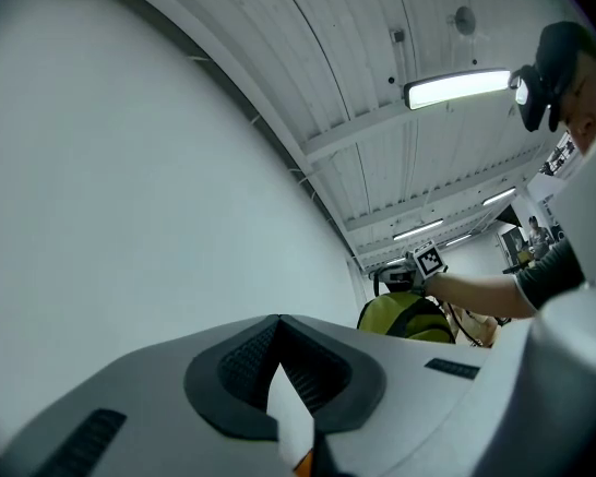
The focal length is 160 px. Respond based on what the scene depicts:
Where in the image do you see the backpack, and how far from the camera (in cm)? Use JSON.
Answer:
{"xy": [405, 317], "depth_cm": 31.5}

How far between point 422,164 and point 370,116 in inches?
51.19

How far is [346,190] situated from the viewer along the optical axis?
7.421 feet

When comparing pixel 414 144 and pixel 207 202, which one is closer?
pixel 207 202

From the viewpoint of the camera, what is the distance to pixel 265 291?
58.9 cm

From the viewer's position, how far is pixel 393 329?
0.300 m

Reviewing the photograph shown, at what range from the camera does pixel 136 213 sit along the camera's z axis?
245 mm

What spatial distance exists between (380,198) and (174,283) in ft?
9.459

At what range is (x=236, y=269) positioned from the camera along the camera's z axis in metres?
0.487

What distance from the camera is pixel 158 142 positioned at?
1.052 ft

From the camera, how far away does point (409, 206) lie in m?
2.689

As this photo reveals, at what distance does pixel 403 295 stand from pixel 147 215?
62.5 cm

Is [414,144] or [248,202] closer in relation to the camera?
[248,202]

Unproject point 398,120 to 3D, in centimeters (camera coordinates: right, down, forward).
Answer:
(90.1, -101.1, 114.8)

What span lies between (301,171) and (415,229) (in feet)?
10.092

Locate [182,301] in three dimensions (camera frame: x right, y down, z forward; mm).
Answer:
(-243, 138, 292)

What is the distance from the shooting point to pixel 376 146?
1.616 meters

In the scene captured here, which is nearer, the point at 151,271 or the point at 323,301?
the point at 151,271
